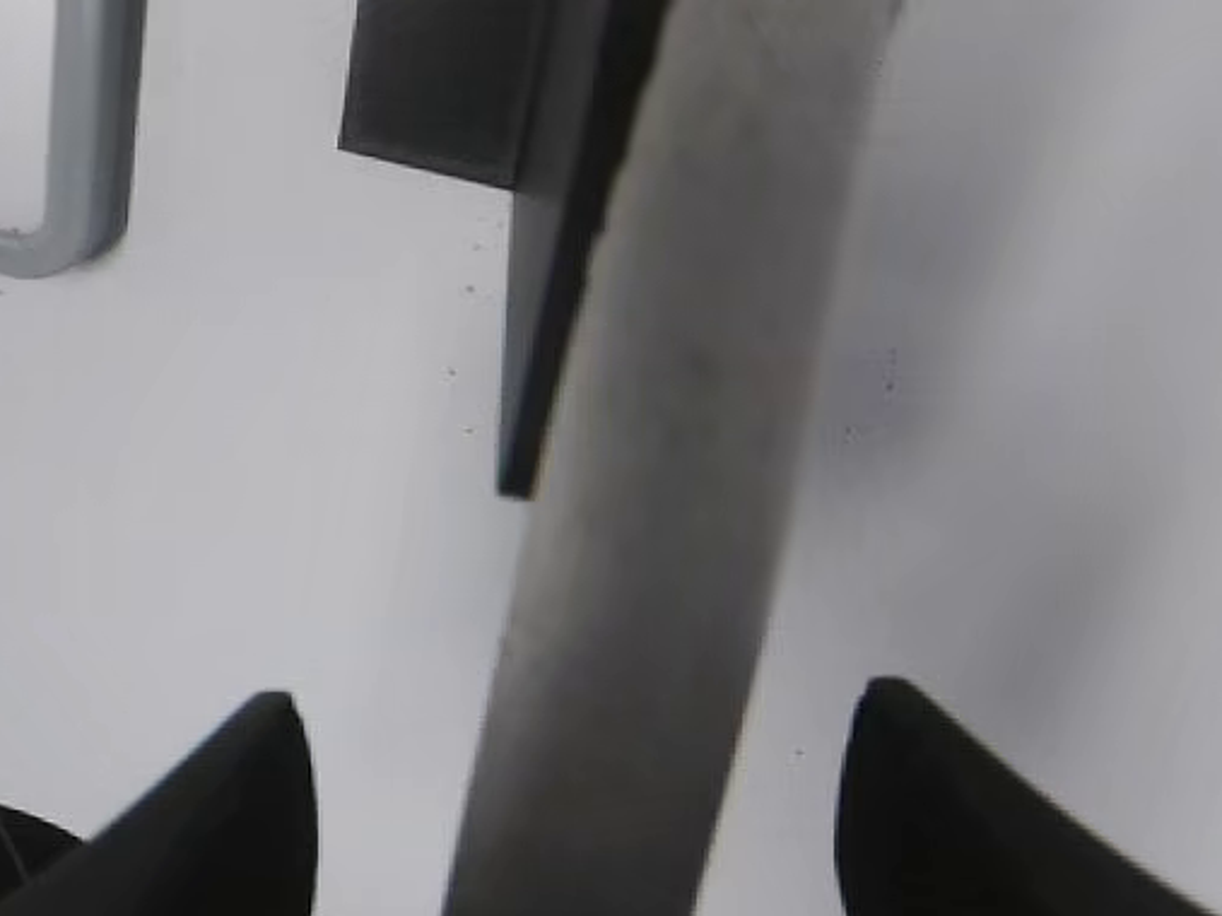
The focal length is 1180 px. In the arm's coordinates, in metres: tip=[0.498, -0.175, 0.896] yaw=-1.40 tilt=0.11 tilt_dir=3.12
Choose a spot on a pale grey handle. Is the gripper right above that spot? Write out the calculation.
Pale grey handle: at (97, 47)
Where the gripper would land: (586, 781)
Gap right in the image ≈ -0.078 m
Gap up in the image ≈ 0.053 m
Image right, in the arm's axes = (cos(yaw), sin(yaw)) = (cos(-1.40), sin(-1.40)) = (0.170, -0.985)
Image up, in the arm's axes = (-sin(yaw), cos(yaw)) = (0.985, 0.170)
Move = gap right · image right + gap up · image up = -0.078 · (0.170, -0.985) + 0.053 · (0.985, 0.170) = (0.039, 0.086) m
Target = tip + move = (0.498, -0.175) + (0.039, 0.086) = (0.537, -0.089) m
Distance to move = √(0.039² + 0.086²) = 0.094 m
Lined up (within 0.02 m)? 0.094 ≥ 0.02, so no
